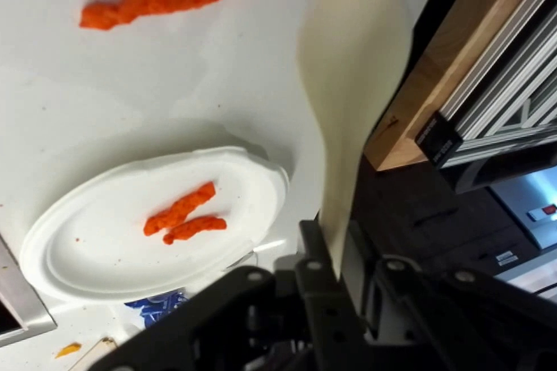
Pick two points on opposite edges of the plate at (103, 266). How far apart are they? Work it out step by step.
True size ~ 14.2 cm
Edges: (20, 261), (288, 189)
Size in pixels = sqrt((288 - 20)**2 + (261 - 189)**2) = 278 px
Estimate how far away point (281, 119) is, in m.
0.211
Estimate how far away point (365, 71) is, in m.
0.146
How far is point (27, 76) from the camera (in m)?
0.138
